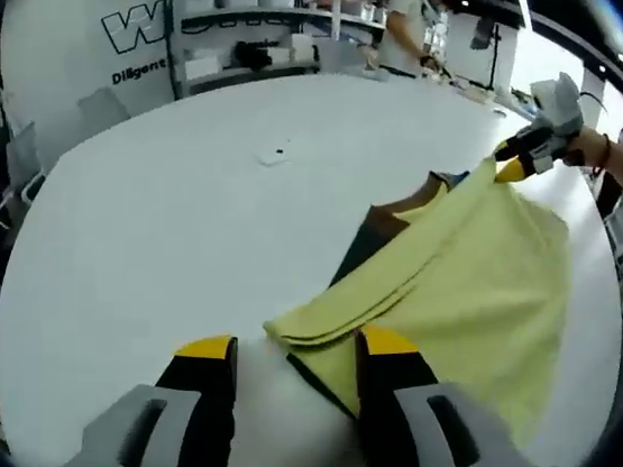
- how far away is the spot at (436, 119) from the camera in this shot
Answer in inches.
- 18.3 inches
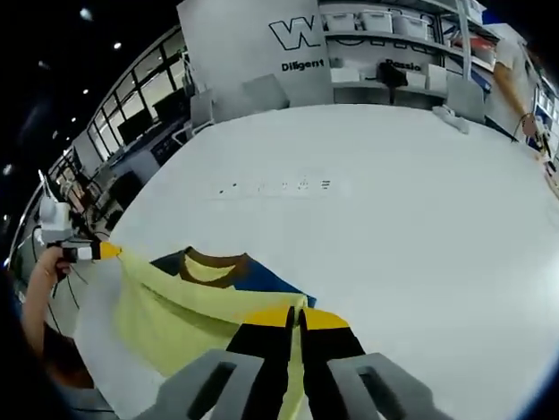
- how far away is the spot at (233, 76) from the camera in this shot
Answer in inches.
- 74.4 inches
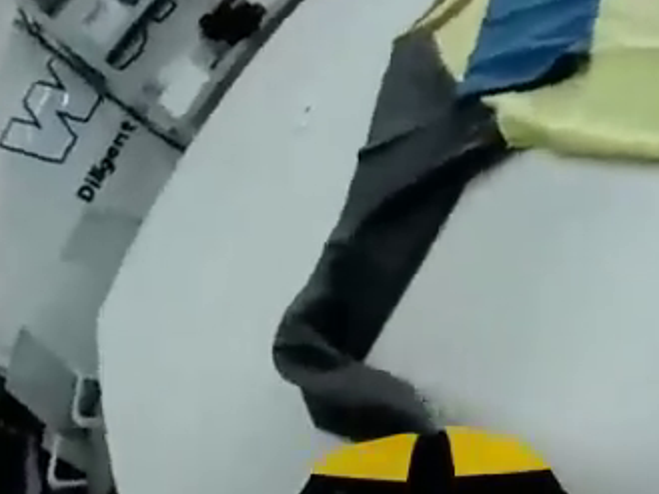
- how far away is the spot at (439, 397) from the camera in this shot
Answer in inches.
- 6.6 inches
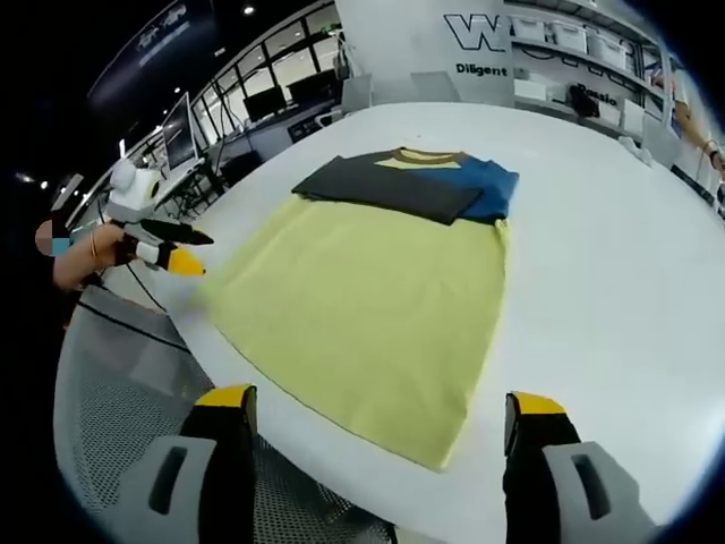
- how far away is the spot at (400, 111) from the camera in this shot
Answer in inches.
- 29.2 inches
